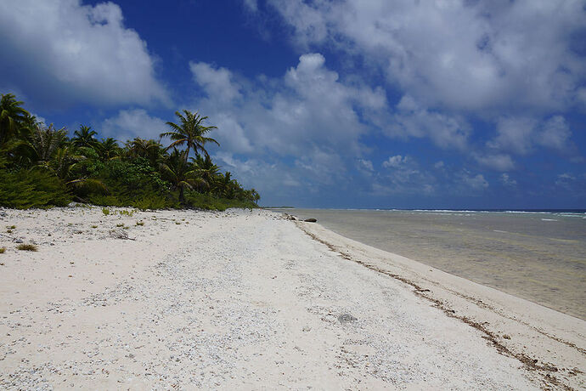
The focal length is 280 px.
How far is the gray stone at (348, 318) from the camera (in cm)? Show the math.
Endpoints: (337, 320), (357, 318)
Physical size ≈ 32.9 cm
Size in pixels = √((357 - 337)² + (320 - 318)²) = 20 px
Depth = focal length · physical size / size in pixels = 280 · 32.9 / 20 = 460.6 cm
